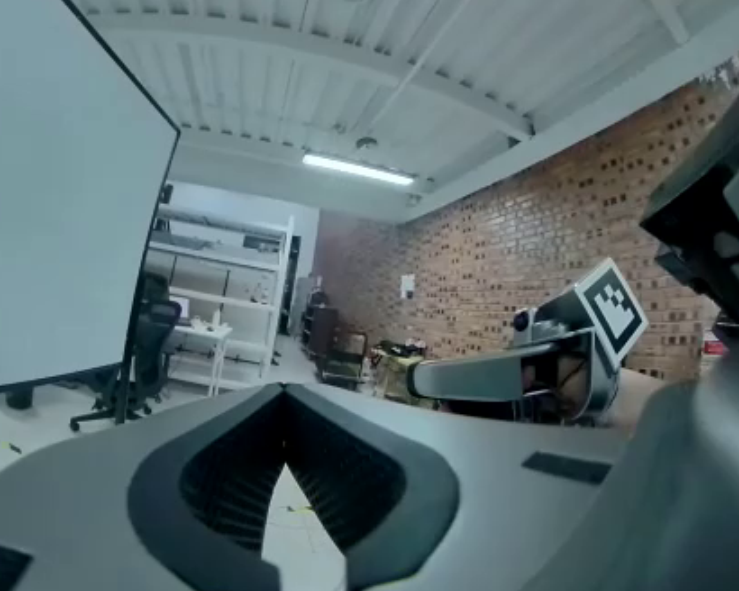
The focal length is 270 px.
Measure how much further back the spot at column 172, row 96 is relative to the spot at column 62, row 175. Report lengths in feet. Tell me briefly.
Around 4.7 ft deeper.

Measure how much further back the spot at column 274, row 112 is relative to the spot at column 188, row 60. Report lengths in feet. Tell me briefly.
Around 2.8 ft deeper.

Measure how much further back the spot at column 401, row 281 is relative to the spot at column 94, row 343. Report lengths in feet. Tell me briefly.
Around 11.6 ft deeper.

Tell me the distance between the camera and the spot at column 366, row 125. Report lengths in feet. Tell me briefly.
Close to 8.1 ft.

